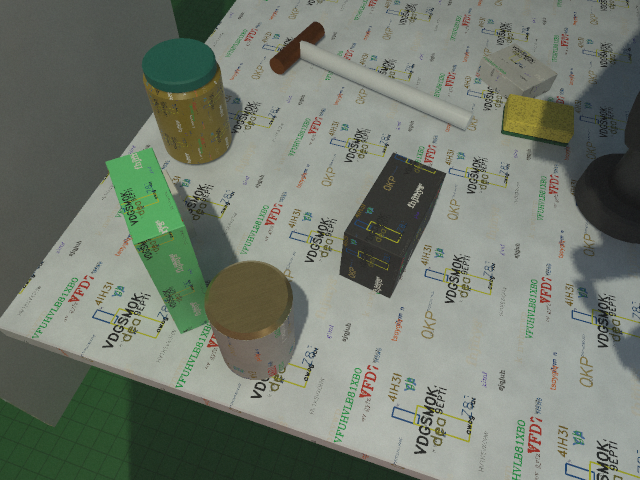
Tell me how far into the scene the can seen at (252, 318) sits, measured from the camera. (in cm) Answer: Around 40.2 cm.
What's the distance to the sponge seen at (538, 120) from the camera position? (in cm) Answer: The sponge seen at (538, 120) sits about 66.1 cm away.
Can you tell how far the box seen at (160, 236) is from the camera? (in cm) Answer: It's 37.4 cm away.
Camera distance of the point at (553, 83)? (in cm) Answer: That's 74.4 cm.
What is the depth separation between the point at (218, 305) and the point at (587, 239), the farther of the two? (in cm) Answer: About 18.1 cm further away.
Is the point at (313, 331) nearer to the camera than the point at (533, 129), or the other way round? Answer: The point at (313, 331) is closest.
